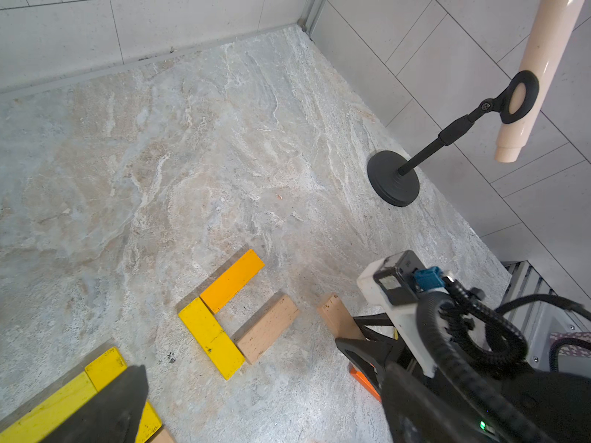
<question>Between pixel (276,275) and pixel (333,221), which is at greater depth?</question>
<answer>pixel (333,221)</answer>
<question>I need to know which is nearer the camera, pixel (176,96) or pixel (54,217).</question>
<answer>pixel (54,217)</answer>
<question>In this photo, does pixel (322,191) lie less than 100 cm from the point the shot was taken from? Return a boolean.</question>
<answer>True</answer>
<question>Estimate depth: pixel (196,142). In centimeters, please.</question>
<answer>37.0</answer>
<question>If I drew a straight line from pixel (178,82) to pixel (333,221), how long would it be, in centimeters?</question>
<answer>33.7</answer>
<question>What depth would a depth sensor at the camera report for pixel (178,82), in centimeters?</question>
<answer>39.8</answer>
